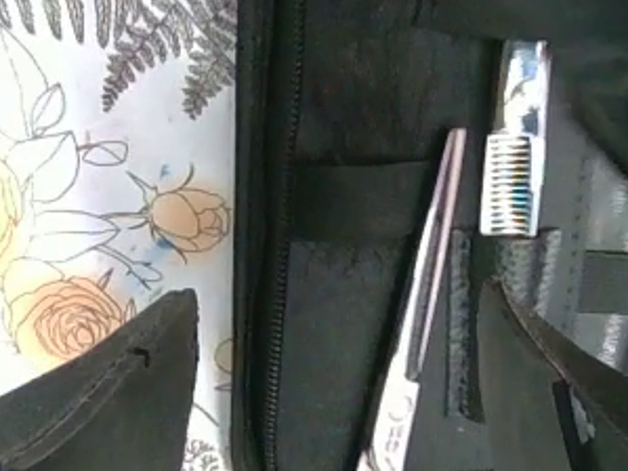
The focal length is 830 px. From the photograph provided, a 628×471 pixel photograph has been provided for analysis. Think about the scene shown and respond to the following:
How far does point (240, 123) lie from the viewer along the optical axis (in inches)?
7.40

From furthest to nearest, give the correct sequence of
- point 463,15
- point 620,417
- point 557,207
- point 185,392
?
point 557,207 > point 463,15 > point 185,392 > point 620,417

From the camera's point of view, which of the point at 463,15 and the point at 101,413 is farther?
the point at 463,15

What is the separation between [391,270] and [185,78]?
0.067 metres

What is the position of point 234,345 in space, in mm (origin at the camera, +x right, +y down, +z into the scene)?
(-19, 27, 205)

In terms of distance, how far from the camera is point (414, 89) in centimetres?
19.1

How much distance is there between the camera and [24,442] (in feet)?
0.267

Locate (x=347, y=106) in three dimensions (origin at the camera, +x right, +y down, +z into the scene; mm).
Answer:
(8, -30, 189)

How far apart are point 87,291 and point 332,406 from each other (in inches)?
2.64

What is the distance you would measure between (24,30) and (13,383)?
3.32 inches

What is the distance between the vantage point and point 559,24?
65mm

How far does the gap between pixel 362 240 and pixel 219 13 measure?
62 mm

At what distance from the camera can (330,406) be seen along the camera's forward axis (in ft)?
0.692

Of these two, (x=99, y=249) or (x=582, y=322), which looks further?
(x=582, y=322)

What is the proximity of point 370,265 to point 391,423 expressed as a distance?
0.045 m

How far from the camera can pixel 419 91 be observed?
7.56 inches

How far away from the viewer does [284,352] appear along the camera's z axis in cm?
20.3

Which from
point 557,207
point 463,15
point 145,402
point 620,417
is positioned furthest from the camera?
point 557,207

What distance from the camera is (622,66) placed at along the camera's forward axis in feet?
0.204

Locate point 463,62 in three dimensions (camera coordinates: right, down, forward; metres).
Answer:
(0.035, -0.041, 0.191)

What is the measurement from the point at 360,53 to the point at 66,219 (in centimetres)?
7.8

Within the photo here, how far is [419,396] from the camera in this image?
21.8 centimetres

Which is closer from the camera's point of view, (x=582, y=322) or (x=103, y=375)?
(x=103, y=375)
